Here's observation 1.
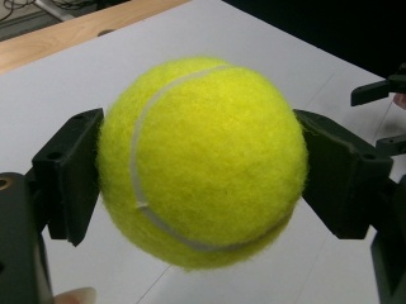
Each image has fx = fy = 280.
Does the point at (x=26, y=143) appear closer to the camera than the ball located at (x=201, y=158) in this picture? No.
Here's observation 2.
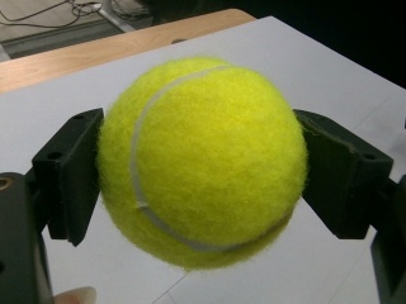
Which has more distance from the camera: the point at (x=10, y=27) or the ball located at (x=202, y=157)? point at (x=10, y=27)
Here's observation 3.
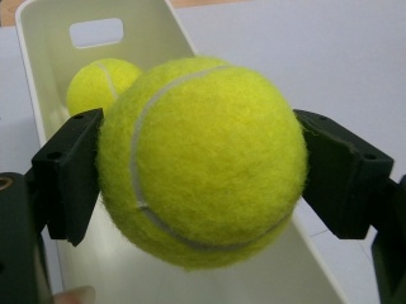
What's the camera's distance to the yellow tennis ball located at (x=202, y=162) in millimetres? 58
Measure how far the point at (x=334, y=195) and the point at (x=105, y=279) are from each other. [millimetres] 158
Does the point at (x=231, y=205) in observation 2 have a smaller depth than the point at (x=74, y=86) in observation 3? Yes.
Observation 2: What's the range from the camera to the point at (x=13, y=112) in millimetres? 302
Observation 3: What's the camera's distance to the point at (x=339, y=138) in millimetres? 88
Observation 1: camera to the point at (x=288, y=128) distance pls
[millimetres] 68
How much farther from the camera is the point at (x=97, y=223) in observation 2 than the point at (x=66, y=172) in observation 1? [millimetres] 169
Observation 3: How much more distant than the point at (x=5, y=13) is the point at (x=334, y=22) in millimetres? 65
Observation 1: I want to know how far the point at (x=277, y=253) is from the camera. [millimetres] 247
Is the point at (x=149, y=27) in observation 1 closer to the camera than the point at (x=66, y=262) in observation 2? No.
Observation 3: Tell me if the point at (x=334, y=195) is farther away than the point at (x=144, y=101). Yes.
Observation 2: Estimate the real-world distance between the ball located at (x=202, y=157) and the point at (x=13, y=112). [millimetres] 334
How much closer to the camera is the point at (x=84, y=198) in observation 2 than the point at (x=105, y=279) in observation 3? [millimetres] 100
